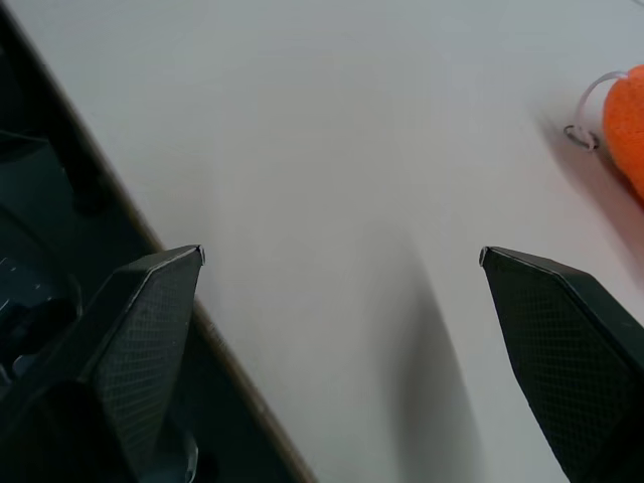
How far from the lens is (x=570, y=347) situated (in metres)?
0.066

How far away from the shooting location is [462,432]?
105 millimetres

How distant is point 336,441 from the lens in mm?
99

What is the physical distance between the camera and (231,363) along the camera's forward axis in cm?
10.5

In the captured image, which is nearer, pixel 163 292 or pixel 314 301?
pixel 163 292

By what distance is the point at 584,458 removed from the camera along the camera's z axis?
6.3 centimetres

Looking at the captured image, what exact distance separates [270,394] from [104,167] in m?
0.096

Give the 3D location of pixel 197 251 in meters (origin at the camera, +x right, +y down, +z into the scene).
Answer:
(-0.029, 0.003, 0.096)

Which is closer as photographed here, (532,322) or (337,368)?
(532,322)

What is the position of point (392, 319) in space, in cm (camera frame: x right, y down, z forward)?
(2.3, 2.5, 12.1)

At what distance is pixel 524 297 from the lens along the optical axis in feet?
0.266

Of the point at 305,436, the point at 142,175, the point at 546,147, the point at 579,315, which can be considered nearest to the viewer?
the point at 579,315

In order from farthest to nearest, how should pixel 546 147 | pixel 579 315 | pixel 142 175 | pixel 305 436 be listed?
pixel 546 147 → pixel 142 175 → pixel 305 436 → pixel 579 315

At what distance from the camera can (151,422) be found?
68 millimetres

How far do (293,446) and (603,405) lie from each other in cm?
6.7

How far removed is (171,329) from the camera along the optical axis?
0.258 ft

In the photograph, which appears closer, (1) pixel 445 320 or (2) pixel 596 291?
(2) pixel 596 291

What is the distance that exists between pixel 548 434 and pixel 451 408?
0.128 ft

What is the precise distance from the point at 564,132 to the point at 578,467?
0.588 ft

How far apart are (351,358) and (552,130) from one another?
0.531 ft

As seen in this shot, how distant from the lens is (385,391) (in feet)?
0.355

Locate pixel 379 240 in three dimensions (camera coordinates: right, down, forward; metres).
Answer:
(0.022, 0.001, 0.137)
